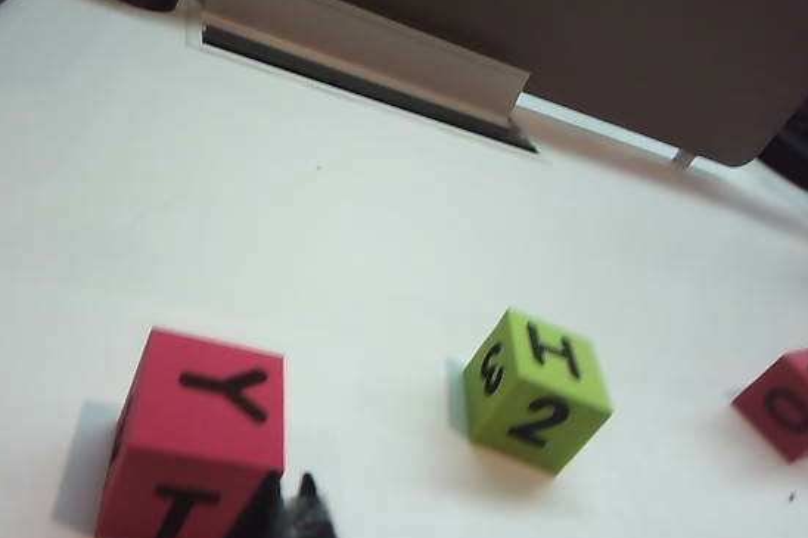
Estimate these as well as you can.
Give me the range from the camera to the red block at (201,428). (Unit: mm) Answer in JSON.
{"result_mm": 213}
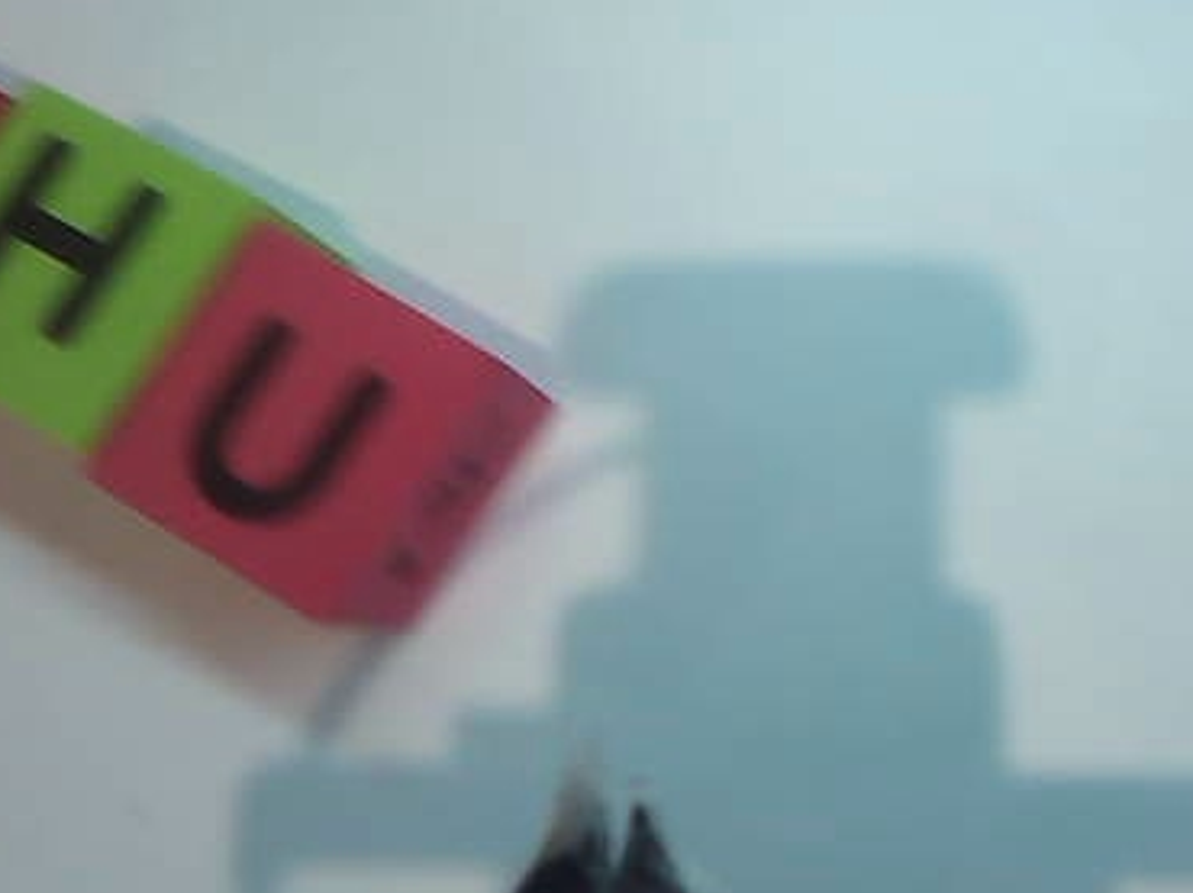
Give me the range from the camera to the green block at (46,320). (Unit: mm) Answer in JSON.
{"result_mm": 246}
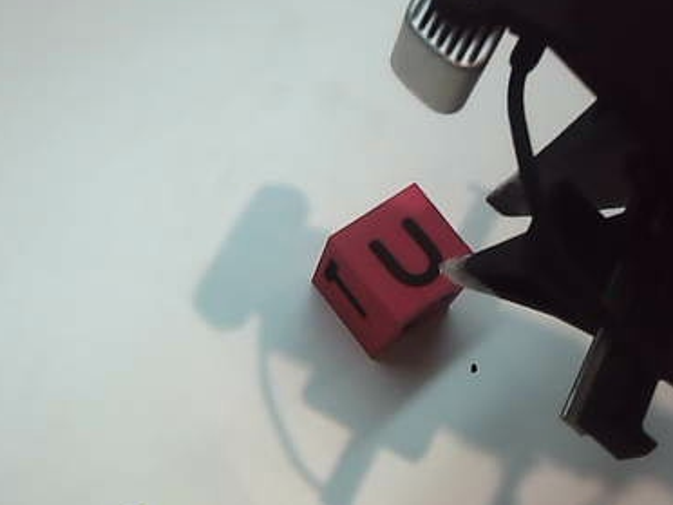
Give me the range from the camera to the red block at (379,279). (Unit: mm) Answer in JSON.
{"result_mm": 367}
